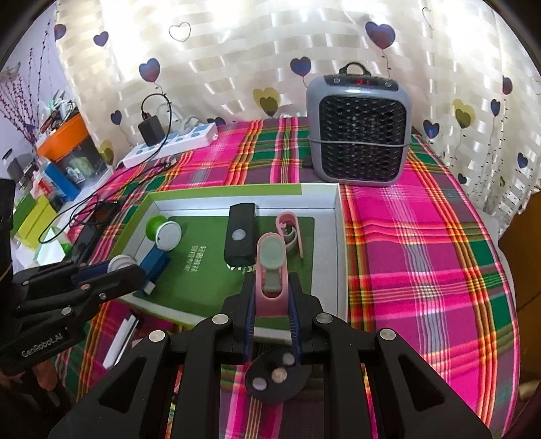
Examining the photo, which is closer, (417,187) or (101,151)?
(417,187)

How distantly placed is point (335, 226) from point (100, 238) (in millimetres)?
357

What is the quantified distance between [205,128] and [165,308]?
0.379 metres

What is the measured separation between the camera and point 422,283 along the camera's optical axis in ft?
0.474

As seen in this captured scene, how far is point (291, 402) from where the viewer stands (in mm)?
108

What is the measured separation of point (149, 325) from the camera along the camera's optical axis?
0.162 metres

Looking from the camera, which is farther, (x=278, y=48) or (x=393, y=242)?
(x=278, y=48)

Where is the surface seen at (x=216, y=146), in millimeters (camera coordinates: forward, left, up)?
(381, 104, 158)

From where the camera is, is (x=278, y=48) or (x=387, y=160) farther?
(x=278, y=48)

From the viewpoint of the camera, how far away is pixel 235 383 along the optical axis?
12.4cm

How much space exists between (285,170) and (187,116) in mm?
349

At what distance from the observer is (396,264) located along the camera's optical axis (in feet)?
0.536

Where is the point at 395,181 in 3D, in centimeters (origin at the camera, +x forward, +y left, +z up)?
(21.5, -15.4, 5.4)

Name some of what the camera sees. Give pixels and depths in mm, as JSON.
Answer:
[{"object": "plaid tablecloth", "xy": [423, 236], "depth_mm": 176}, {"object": "grey heater", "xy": [358, 132], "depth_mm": 183}, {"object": "power strip", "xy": [172, 144], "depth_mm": 387}]

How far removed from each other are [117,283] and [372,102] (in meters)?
0.256

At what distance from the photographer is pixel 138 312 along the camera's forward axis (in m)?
0.168

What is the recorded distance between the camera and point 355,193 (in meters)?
0.232

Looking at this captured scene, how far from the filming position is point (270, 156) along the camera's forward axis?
31.9 centimetres
